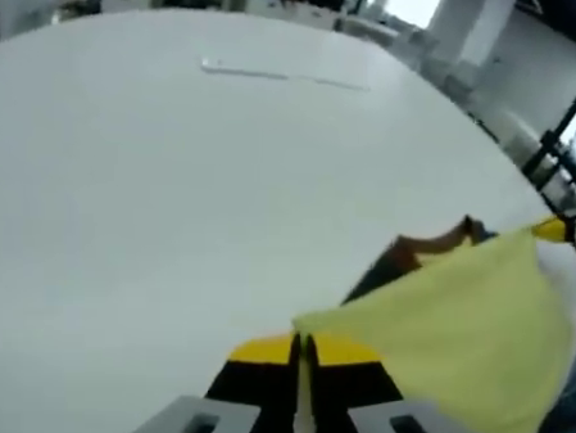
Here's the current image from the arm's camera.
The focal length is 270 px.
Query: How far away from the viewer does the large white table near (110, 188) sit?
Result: 0.175 meters.
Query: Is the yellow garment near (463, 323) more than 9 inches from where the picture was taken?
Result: no
